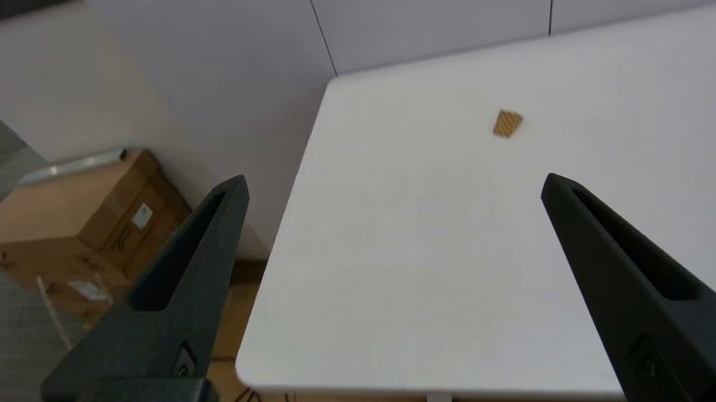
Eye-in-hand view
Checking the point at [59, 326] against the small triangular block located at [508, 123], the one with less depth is the small triangular block located at [508, 123].
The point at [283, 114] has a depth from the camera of 87.7 cm.
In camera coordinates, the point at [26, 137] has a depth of 112.0 cm.
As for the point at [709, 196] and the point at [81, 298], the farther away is the point at [81, 298].
